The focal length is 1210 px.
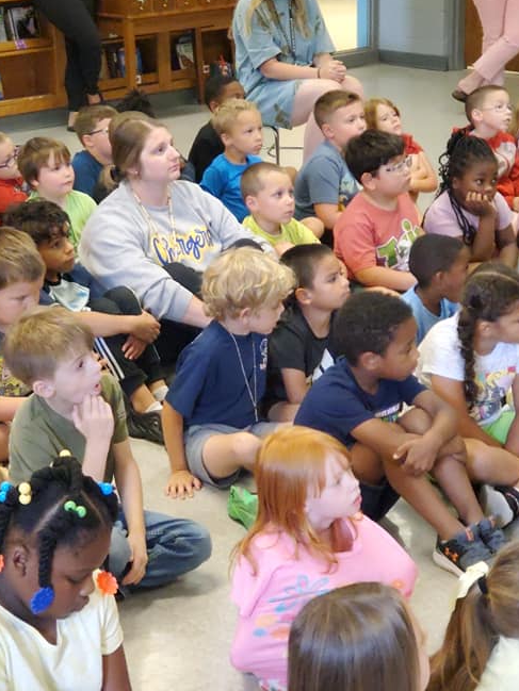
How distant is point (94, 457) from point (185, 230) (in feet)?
4.62

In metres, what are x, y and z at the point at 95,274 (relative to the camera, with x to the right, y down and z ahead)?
(-0.48, -0.21, 3.52)

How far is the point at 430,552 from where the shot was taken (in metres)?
2.72

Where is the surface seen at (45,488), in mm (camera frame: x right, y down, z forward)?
(-288, 192, 1632)

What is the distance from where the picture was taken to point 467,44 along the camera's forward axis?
8541 millimetres

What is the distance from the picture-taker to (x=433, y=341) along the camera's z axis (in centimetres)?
285

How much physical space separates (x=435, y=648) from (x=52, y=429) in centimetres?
86

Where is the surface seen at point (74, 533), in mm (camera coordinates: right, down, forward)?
(-245, 248, 1605)

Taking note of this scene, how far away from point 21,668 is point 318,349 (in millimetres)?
1638

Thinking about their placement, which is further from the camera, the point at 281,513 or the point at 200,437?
the point at 200,437

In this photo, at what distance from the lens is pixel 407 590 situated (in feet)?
7.46

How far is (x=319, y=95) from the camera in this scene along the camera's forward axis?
4863 mm

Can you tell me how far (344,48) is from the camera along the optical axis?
9.02 meters

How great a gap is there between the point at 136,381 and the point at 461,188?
132 centimetres

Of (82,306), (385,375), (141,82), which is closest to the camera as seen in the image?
(385,375)

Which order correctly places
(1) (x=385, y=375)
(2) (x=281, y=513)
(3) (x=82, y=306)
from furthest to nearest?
1. (3) (x=82, y=306)
2. (1) (x=385, y=375)
3. (2) (x=281, y=513)

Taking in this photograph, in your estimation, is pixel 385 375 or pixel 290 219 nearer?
pixel 385 375

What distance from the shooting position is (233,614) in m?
2.49

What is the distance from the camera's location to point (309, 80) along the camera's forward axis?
194 inches

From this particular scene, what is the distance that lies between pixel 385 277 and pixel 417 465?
124 cm

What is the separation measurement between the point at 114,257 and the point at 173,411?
0.70 metres

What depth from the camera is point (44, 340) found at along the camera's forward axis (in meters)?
2.35
